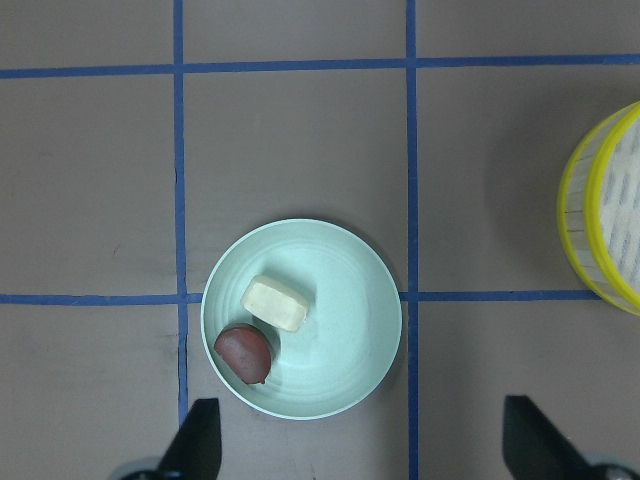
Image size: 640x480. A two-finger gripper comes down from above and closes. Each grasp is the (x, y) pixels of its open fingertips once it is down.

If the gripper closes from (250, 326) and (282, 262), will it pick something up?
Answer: Yes

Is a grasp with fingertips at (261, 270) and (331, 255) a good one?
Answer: No

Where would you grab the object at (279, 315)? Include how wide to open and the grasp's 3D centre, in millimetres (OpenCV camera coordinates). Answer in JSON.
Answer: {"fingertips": [[263, 325], [293, 275]], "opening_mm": 59, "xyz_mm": [-47, 62, 469]}

